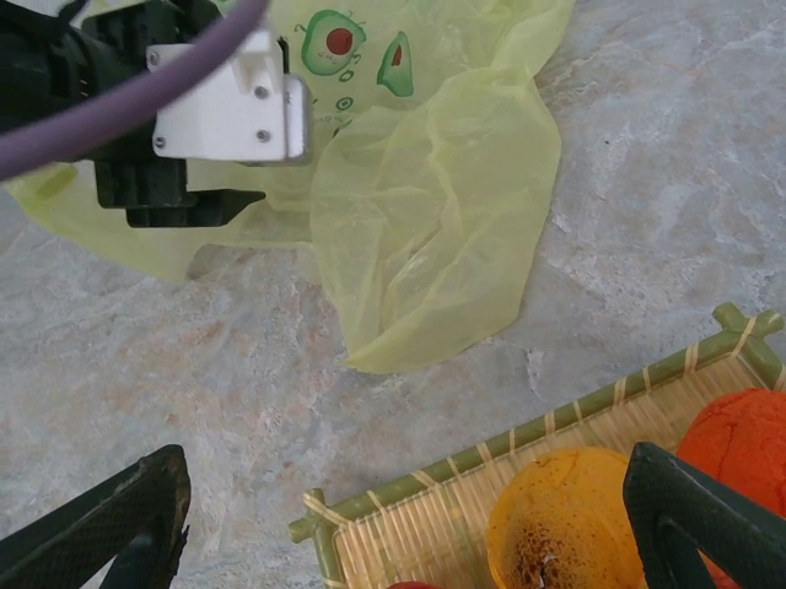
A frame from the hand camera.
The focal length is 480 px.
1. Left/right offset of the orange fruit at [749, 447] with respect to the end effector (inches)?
Just about 4.2 inches right.
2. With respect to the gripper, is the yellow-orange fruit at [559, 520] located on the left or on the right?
The yellow-orange fruit at [559, 520]? right.
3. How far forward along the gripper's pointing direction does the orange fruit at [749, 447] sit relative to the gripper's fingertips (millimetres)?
I'd say 42 millimetres.
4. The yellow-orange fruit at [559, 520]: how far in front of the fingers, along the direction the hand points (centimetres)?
The yellow-orange fruit at [559, 520]: 2.3 centimetres.
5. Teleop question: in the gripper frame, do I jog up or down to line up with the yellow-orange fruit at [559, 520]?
Move down.
